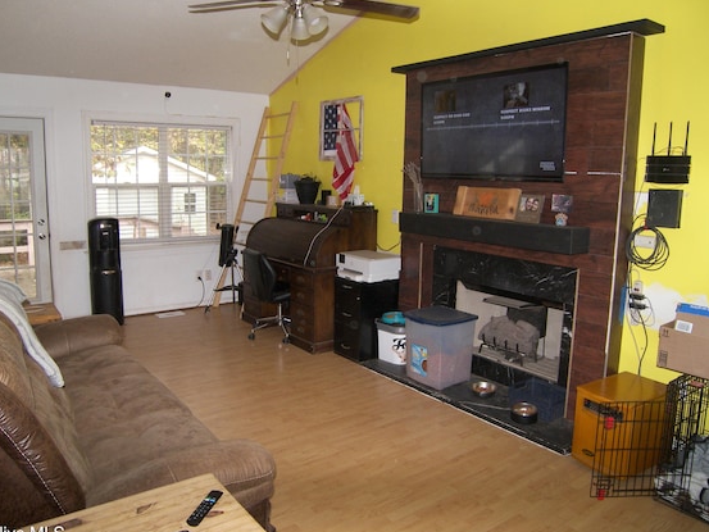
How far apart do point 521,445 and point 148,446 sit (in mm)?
2071

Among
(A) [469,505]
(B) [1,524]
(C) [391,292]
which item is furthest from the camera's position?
(C) [391,292]

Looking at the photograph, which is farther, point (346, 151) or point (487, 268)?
point (346, 151)

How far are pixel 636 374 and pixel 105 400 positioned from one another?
2848 mm

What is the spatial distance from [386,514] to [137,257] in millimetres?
4235

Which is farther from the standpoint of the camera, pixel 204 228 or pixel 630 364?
pixel 204 228

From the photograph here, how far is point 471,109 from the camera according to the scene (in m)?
4.00

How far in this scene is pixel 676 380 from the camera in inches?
117

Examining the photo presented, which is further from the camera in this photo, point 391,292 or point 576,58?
point 391,292

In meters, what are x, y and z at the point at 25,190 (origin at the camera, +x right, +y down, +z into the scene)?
(-3.08, -0.71, 5.34)

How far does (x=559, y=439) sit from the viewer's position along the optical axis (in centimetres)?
333

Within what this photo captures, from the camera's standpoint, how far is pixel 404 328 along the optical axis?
4465 millimetres

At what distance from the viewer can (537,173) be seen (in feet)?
11.9

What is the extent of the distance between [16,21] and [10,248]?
6.82 feet

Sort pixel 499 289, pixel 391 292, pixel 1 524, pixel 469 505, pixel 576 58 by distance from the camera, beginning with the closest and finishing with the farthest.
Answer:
pixel 1 524, pixel 469 505, pixel 576 58, pixel 499 289, pixel 391 292

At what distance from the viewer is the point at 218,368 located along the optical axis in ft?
14.7

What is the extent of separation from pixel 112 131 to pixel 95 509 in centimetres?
491

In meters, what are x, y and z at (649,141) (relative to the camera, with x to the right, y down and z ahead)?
(1.62, -0.69, 3.21)

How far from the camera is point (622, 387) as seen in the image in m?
3.15

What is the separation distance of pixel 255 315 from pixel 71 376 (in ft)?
8.82

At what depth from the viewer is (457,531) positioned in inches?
101

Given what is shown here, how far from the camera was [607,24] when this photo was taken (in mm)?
3342

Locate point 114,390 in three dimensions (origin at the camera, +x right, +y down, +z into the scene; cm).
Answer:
(-119, 61, 285)
